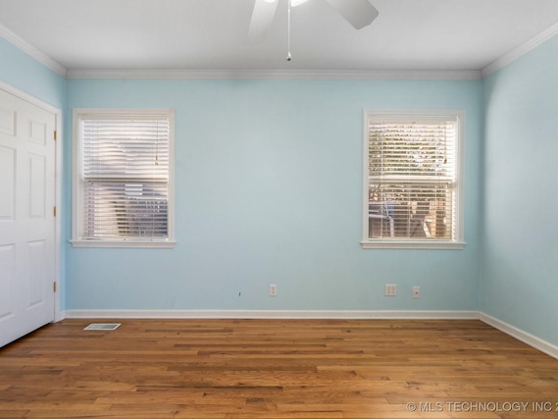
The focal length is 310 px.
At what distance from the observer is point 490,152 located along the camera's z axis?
3413mm

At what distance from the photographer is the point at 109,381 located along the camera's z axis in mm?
2173

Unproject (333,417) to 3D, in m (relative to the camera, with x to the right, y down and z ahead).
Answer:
(0.32, 1.21, 1.84)

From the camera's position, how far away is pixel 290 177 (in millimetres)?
3487

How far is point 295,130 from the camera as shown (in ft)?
11.4

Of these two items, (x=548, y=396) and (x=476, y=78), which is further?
(x=476, y=78)

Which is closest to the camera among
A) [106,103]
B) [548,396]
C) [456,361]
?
[548,396]

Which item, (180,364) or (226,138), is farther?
(226,138)

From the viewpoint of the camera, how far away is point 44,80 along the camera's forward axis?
10.2 feet

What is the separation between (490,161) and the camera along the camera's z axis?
3411 mm

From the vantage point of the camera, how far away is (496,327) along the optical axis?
330 cm

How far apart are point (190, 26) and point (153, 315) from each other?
2898 millimetres

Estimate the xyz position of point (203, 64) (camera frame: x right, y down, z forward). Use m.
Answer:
(-0.80, -1.52, 3.28)

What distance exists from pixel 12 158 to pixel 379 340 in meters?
3.67

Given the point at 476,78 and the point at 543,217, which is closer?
the point at 543,217

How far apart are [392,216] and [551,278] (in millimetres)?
1428

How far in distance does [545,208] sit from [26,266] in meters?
4.67

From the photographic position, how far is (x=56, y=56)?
3100mm

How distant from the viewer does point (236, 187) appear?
3.46 m

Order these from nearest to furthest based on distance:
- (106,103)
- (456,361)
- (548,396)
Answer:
(548,396)
(456,361)
(106,103)

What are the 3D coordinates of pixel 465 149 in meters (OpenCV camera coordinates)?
(2.06, -0.66, 3.54)

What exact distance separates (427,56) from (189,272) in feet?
10.9

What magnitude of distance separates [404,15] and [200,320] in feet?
11.2
